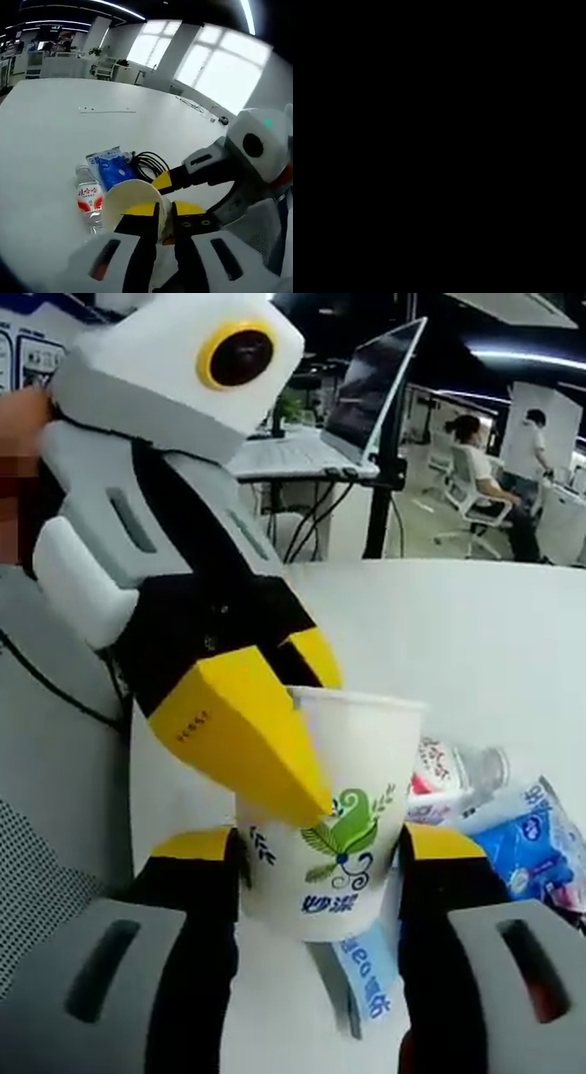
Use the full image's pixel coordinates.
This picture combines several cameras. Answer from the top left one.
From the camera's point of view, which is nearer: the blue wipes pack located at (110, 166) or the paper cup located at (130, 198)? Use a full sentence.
Weighing the blue wipes pack located at (110, 166) against the paper cup located at (130, 198) for camera distance, the nearer is the paper cup.
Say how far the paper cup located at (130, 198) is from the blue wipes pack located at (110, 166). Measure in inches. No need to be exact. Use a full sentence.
The Euclidean distance from the paper cup located at (130, 198) to the blue wipes pack located at (110, 166) measures 7 in.
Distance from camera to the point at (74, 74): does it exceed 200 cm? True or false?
false
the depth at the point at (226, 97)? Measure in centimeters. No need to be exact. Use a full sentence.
The distance between the lens and the point at (226, 97) is 201 cm.
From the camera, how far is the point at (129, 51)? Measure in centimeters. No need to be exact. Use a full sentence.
Relative to the camera, the point at (129, 51) sits at a depth of 363 cm.
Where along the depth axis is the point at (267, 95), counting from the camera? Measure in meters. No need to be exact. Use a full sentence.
Along the camera's viewing axis, the point at (267, 95) is 1.36 m out.
